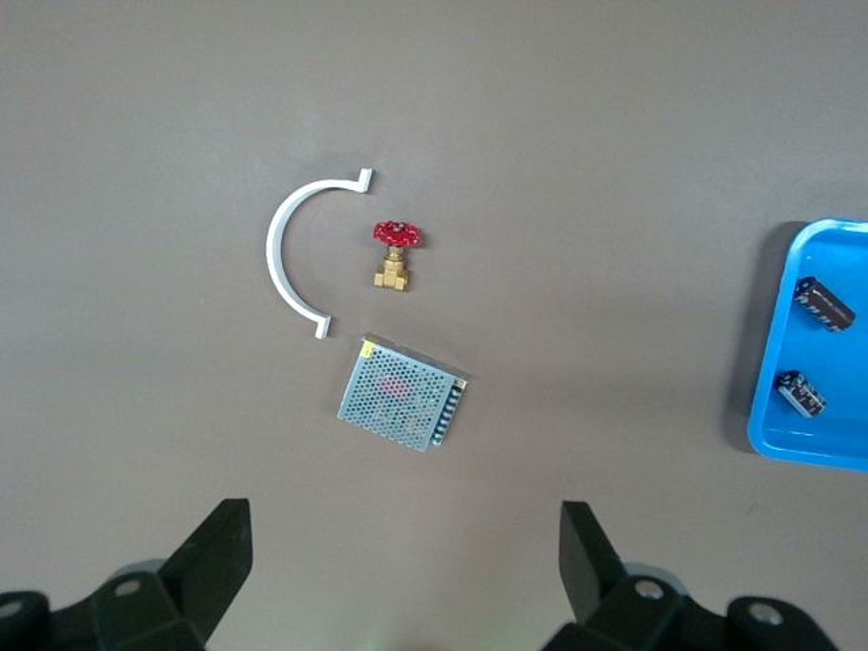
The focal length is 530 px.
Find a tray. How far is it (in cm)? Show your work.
Position in the image: (830, 250)
Opposite edges: (807, 225), (807, 463)
Span in the image = 463 - 225 = 238 px
Physical span: about 26.0 cm
Distance = focal length * physical span / span in the image = 530 * 26.0 / 238 = 57.9 cm
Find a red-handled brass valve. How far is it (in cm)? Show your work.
Position in the image: (396, 233)
Opposite edges: (396, 223), (396, 289)
Span in the image = 289 - 223 = 66 px
Physical span: about 7.4 cm
Distance = focal length * physical span / span in the image = 530 * 7.4 / 66 = 59.4 cm
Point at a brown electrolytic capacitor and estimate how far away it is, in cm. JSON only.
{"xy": [827, 308], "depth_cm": 54.6}
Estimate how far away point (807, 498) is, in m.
0.615
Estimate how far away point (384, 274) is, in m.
0.588
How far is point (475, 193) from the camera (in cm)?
58.7
